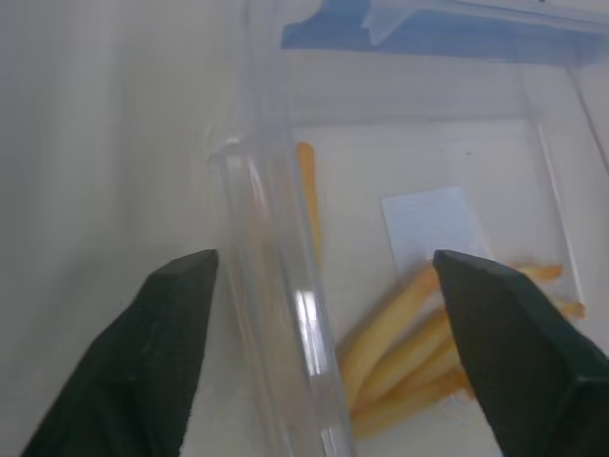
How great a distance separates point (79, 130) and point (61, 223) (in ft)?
0.088

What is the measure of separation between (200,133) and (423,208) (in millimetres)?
91

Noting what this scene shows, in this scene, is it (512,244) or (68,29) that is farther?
(512,244)

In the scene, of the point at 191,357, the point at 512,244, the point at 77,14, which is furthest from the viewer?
the point at 512,244

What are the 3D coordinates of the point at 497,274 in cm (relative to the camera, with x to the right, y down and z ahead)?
(3.9, 0.9, 7.6)

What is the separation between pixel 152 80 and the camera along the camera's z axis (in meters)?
0.114

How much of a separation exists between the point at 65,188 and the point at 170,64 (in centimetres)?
4.9

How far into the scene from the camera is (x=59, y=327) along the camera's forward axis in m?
0.094

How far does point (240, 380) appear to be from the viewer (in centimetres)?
10.4

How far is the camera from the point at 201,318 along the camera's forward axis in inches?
3.43

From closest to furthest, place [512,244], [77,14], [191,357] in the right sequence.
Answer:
[191,357], [77,14], [512,244]

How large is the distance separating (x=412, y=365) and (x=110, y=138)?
12.1 centimetres

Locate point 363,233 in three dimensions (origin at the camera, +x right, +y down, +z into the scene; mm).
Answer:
(22, 1, 140)

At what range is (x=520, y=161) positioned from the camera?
7.11 inches

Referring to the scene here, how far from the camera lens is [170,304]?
6.8 cm

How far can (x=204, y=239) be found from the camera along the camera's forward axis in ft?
0.366

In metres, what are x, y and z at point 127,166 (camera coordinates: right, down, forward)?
(-0.051, -0.019, 0.108)

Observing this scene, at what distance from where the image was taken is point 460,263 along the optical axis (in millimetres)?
89

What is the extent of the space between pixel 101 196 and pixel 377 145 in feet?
0.325

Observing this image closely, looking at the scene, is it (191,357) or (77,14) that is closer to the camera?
(191,357)

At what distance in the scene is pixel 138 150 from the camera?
4.32 inches

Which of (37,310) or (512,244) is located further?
(512,244)

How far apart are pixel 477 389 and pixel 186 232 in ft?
0.279
